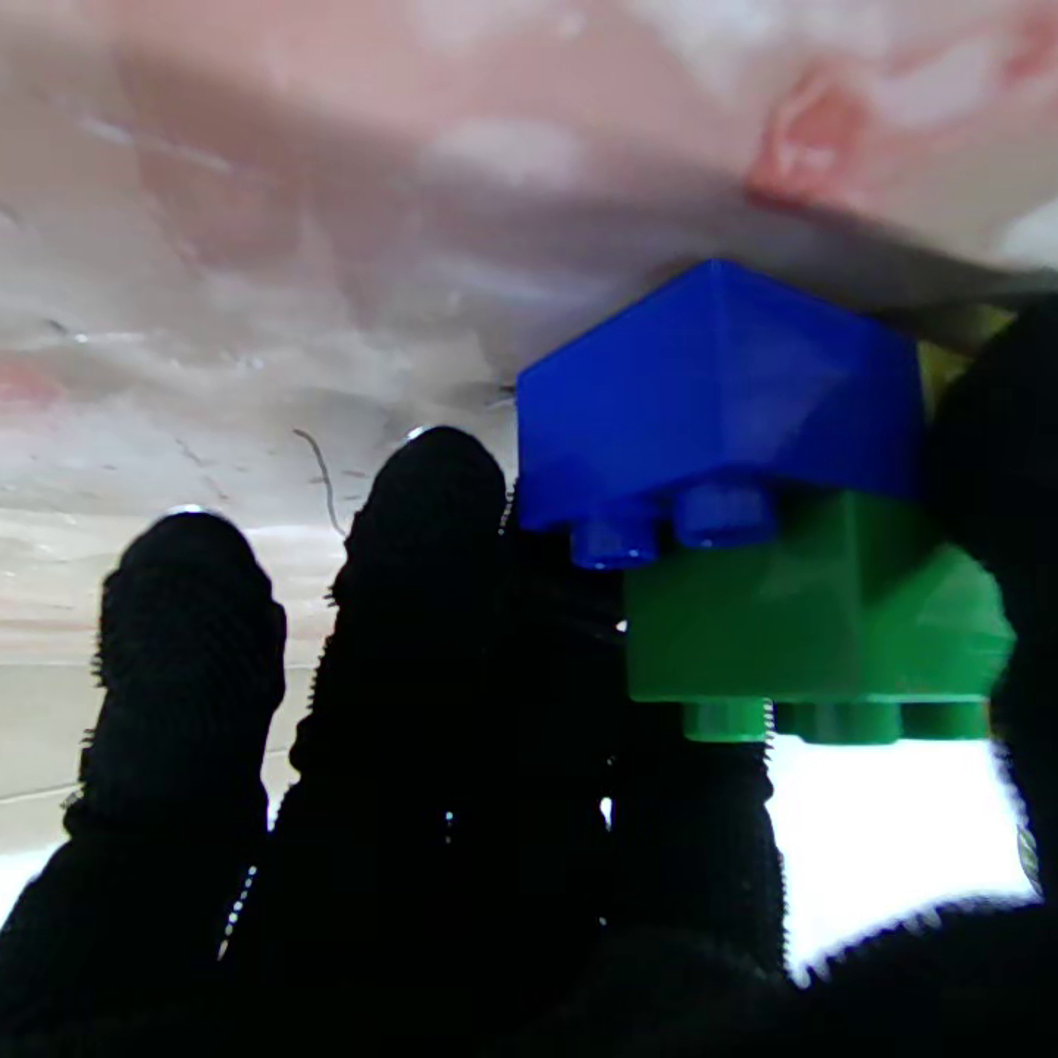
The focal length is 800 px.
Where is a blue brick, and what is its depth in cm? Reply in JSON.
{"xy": [736, 394], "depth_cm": 6.8}
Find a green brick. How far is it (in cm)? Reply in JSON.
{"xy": [835, 622], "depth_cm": 7.3}
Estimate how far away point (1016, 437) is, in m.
0.071
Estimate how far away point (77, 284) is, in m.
0.077
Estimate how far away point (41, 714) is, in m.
0.389
